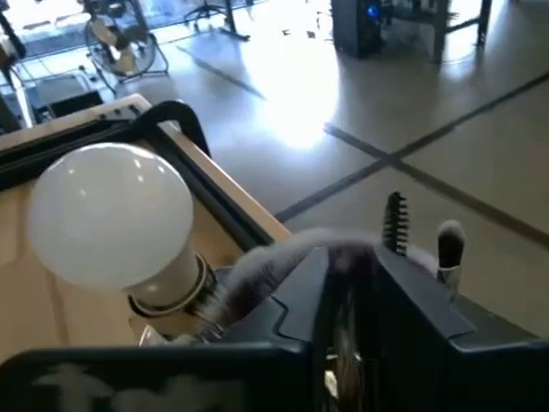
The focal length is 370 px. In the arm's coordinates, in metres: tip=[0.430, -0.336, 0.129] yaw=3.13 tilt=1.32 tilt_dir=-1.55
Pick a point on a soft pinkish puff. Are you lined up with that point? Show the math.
Soft pinkish puff: at (272, 266)
Where the gripper would land if lowered straight down: (357, 266)
Offset right in the picture: about -0.026 m
Offset up in the picture: about 0.004 m
Picture right, in the arm's axes = (cos(yaw), sin(yaw)) = (cos(3.13), sin(3.13)) = (-1.000, 0.012)
Picture up, in the arm's axes = (-sin(yaw), cos(yaw)) = (-0.012, -1.000)
Move = offset right * picture right + offset up * picture up = -0.026 * (-1.000, 0.012) + 0.004 * (-0.012, -1.000) = (0.026, -0.004) m
New position = tip + move = (0.430, -0.336) + (0.026, -0.004) = (0.456, -0.340) m
Distance to move = sqrt(0.026^2 + (-0.004)^2) = 0.026 m
Lined up (within 0.02 m)? 0.026 >= 0.02, so no
